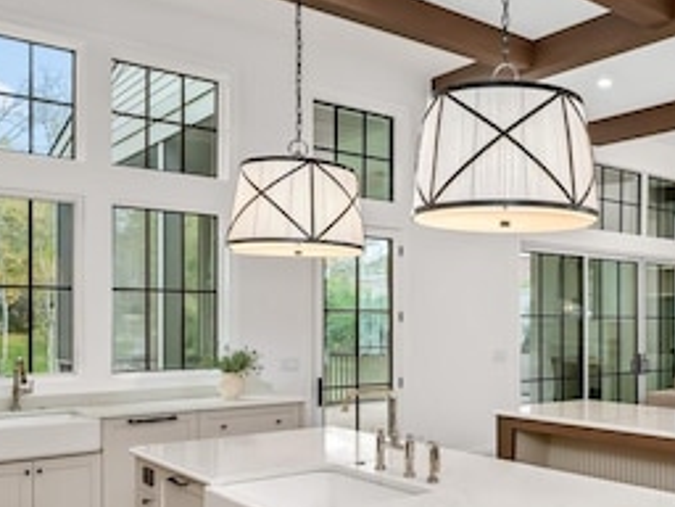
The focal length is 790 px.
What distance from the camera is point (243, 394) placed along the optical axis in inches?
217

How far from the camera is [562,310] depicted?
777 centimetres

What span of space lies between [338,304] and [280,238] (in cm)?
305

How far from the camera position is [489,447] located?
6.85m

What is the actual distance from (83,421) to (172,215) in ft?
5.02

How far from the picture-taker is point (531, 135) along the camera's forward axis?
1.96 meters

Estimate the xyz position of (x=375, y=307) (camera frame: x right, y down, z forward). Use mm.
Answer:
(329, 435, 6340)

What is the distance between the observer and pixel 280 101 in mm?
6005

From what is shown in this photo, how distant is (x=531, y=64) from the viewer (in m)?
5.72

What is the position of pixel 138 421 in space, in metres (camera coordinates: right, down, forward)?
(-1.12, 1.01, 4.99)

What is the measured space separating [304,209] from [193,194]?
2676 millimetres

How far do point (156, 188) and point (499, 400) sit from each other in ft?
10.9

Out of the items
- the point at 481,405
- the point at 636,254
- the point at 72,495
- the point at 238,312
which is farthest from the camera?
the point at 636,254

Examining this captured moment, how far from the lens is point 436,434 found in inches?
256

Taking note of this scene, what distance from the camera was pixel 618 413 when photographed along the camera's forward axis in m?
4.44

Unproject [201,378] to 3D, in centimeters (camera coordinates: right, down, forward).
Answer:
(-86, 86, 563)

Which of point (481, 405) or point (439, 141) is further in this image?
point (481, 405)

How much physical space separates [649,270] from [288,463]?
21.7 ft

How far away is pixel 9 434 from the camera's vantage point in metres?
4.64

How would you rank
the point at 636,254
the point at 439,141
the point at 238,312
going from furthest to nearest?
the point at 636,254 → the point at 238,312 → the point at 439,141

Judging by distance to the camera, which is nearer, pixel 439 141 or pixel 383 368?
pixel 439 141

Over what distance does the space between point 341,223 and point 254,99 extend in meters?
2.91

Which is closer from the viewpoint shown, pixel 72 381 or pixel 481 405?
pixel 72 381
